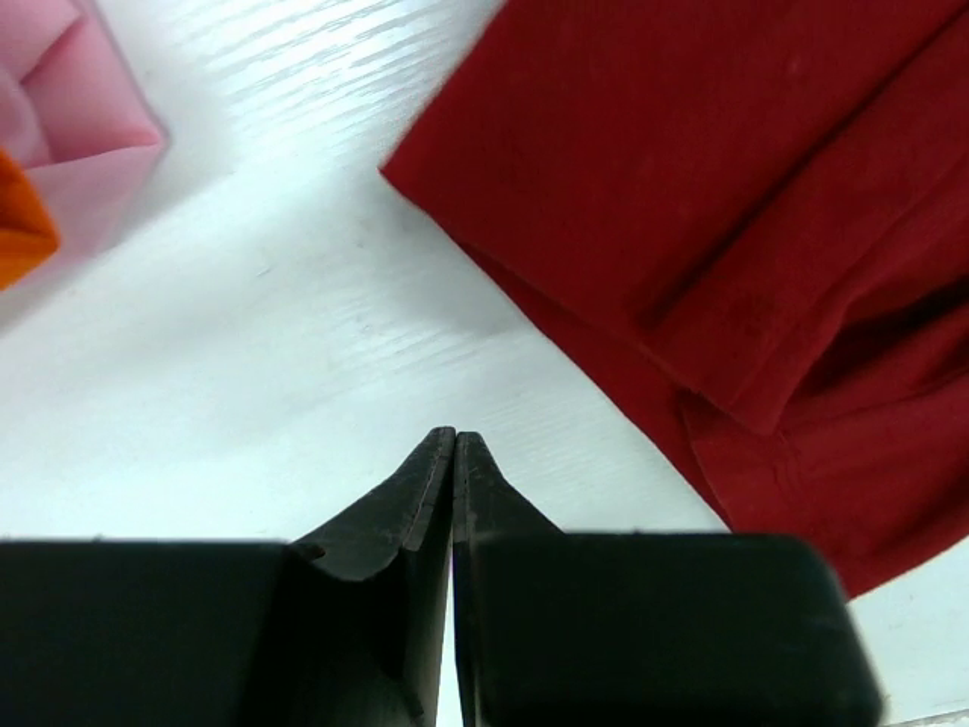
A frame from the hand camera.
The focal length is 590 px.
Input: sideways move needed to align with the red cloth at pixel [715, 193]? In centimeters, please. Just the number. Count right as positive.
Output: 7
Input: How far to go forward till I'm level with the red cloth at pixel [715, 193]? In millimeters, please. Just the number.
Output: 48
